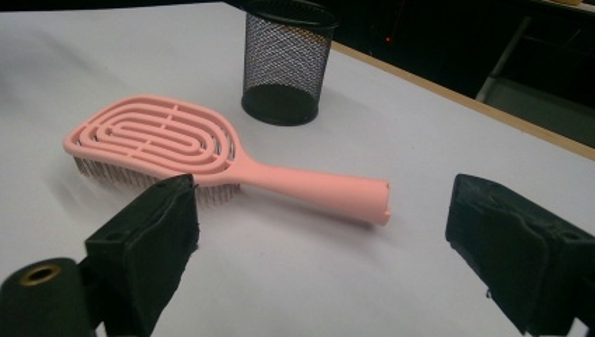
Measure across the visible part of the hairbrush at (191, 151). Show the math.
True span: about 20.8 cm
Opposite edges: (80, 125), (387, 197)
Apparent span = sqrt((387 - 80)^2 + (197 - 125)^2) = 315 px
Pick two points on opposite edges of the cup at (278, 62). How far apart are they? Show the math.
True span: about 7.6 cm
Opposite edges: (244, 61), (325, 64)
Apparent span = sqrt((325 - 244)^2 + (64 - 61)^2) = 81 px
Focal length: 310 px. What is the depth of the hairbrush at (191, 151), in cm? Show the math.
Depth = focal length * true span / apparent span = 310 * 20.8 / 315 = 20.5 cm
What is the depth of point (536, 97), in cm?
141.5
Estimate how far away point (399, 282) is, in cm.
18.6
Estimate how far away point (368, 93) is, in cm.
40.2
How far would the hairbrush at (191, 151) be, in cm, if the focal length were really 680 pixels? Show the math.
Depth = focal length * true span / apparent span = 680 * 20.8 / 315 = 44.9 cm
